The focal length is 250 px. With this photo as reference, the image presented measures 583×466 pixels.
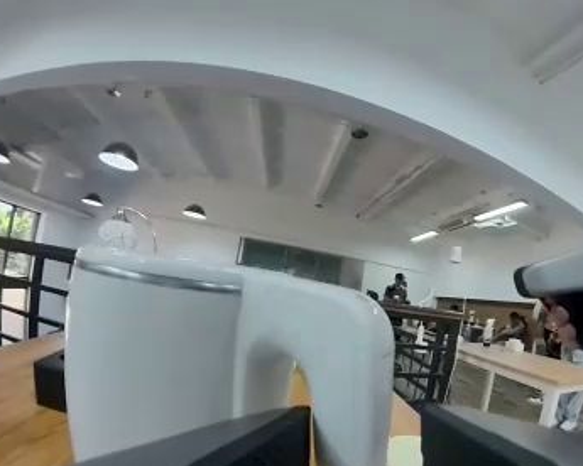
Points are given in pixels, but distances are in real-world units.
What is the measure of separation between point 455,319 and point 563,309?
4.817ft

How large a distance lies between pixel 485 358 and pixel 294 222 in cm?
603.6

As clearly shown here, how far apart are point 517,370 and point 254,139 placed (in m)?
5.35

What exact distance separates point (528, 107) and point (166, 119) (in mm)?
5431

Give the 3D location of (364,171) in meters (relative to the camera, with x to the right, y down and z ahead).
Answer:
(1.451, -1.315, 5.176)

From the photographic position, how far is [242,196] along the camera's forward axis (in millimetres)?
7003

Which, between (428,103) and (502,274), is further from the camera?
(502,274)

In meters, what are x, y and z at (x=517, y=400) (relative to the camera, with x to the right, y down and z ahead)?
(2.854, 2.113, 1.968)

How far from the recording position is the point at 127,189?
6902 millimetres

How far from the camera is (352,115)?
5.248 feet

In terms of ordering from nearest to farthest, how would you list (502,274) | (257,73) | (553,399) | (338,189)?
(553,399), (257,73), (502,274), (338,189)

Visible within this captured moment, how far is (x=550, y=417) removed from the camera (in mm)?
571

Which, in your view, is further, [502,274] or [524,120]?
[502,274]

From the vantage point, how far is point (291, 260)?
22.101ft

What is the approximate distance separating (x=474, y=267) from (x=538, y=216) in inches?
85.57

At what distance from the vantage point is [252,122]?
4.61 m

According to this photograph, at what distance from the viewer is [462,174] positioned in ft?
12.82

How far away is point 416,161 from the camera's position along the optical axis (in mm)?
4223

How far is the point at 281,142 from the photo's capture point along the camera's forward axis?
16.795ft

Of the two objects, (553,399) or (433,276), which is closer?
(553,399)

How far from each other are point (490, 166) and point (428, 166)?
8.620 ft

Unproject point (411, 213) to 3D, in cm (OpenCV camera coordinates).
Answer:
(297.2, -57.7, 600.7)

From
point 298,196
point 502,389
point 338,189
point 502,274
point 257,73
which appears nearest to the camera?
point 257,73
